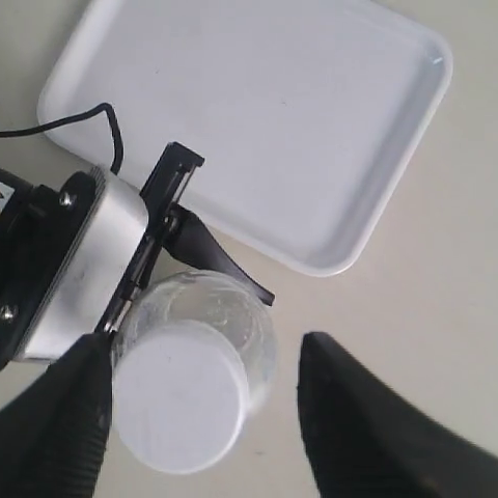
The forward distance from the fingertips along the tool axis to the tray @ (254, 115) is 29 cm.
Depth-wise, along the approach, the cap @ (178, 394) lies in front of the fingers by 2 cm.
Lining my fingers up with the tray @ (254, 115) takes a sideways move of 4 cm to the right.
